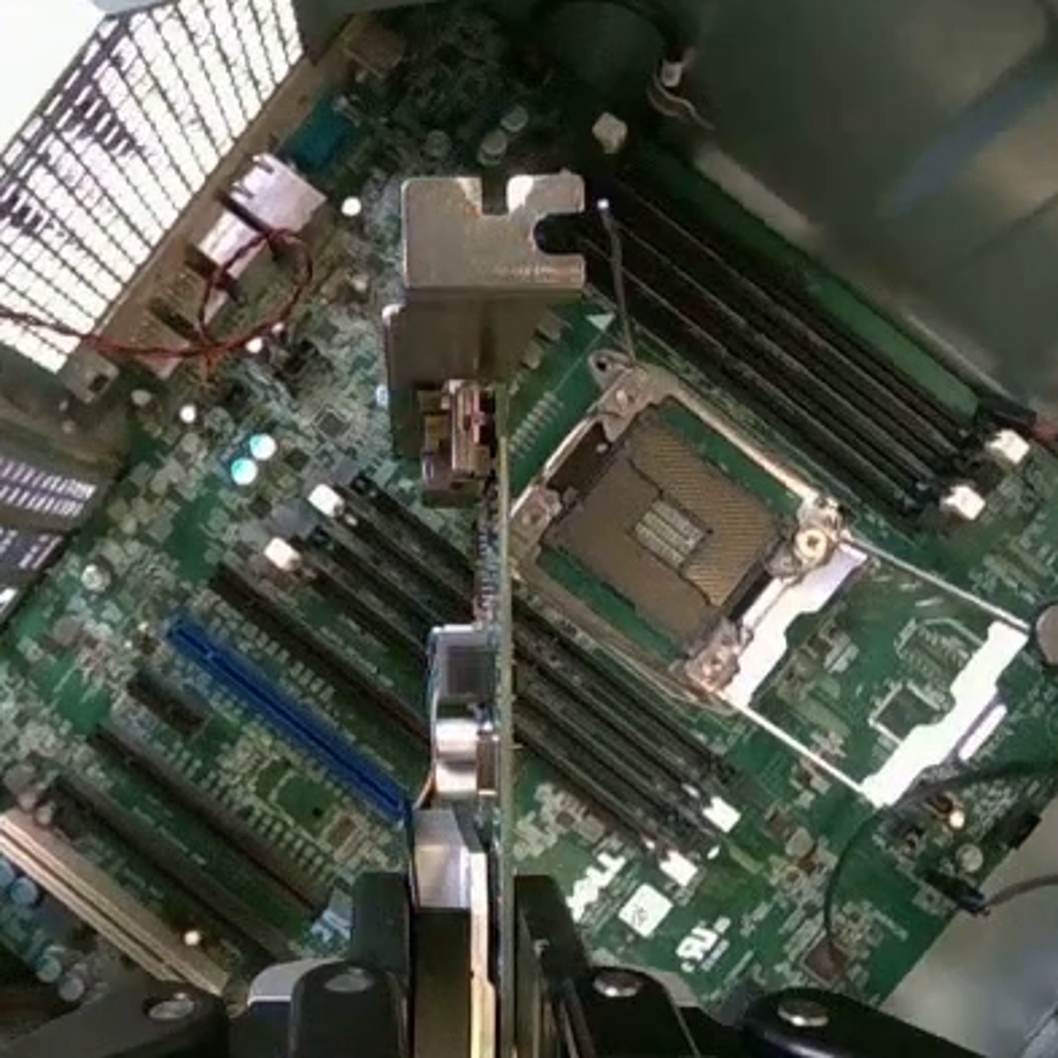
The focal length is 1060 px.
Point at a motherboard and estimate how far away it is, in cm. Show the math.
Location: (811, 590)
Edge pixels: (132, 383), (892, 984)
Apparent size = sqrt((892 - 132)^2 + (984 - 383)^2) = 969 px
Actual size: about 29.5 cm
Distance from the camera = focal length * actual size / apparent size = 1060 * 29.5 / 969 = 32.3 cm
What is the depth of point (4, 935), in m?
0.336
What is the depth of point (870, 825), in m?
0.313
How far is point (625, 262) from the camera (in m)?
0.318
